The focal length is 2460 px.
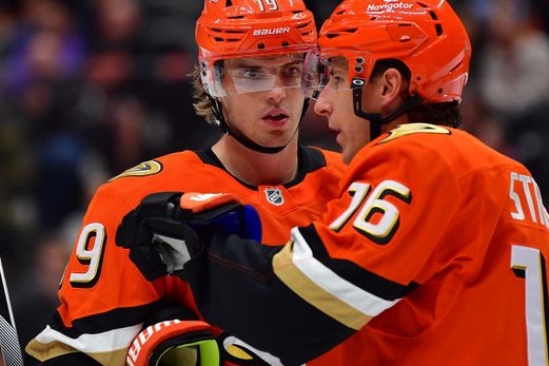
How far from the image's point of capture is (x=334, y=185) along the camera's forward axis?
5698 mm

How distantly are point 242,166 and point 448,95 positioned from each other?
958 mm

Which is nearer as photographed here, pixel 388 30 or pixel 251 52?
pixel 388 30

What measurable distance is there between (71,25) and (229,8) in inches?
390

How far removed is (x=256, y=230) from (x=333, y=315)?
0.39 metres

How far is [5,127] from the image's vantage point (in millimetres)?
11091

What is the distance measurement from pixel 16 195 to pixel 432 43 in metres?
6.65

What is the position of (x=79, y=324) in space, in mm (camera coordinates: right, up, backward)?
(-400, -290, -5044)

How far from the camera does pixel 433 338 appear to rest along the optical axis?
4145mm

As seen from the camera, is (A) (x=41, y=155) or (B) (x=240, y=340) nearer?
(B) (x=240, y=340)

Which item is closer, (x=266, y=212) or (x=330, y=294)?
(x=330, y=294)

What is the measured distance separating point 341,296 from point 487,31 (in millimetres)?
9010

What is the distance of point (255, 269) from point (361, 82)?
24.2 inches

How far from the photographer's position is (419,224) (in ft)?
12.9

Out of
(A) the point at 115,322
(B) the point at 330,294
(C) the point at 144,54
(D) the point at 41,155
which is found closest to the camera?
(B) the point at 330,294

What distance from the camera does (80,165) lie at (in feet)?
35.8

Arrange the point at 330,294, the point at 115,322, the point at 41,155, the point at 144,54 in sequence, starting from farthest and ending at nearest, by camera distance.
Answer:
the point at 144,54
the point at 41,155
the point at 115,322
the point at 330,294

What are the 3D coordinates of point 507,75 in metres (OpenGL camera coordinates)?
(1.13, 0.52, -11.87)

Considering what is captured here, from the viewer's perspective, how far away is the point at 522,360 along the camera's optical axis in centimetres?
413

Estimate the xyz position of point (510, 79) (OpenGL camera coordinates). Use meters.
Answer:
(1.13, 0.50, -11.79)

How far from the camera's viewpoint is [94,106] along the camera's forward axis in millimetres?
11085

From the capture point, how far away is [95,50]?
1469 cm

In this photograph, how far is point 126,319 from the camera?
5019 mm
